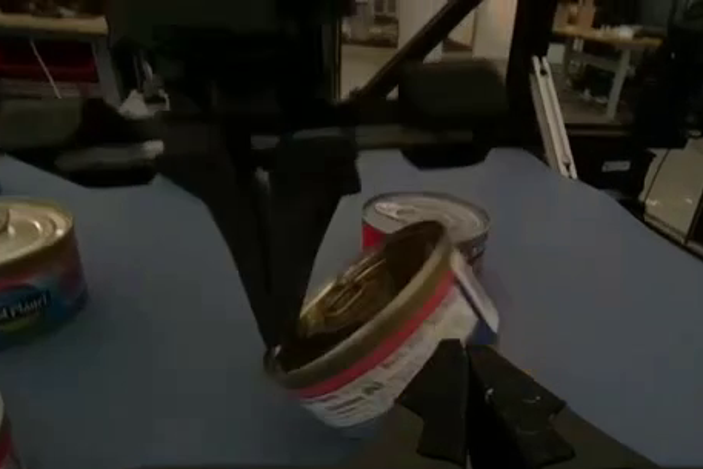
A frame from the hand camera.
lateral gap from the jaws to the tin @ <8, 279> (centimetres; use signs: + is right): -19.3
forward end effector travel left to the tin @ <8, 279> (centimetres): 10.6
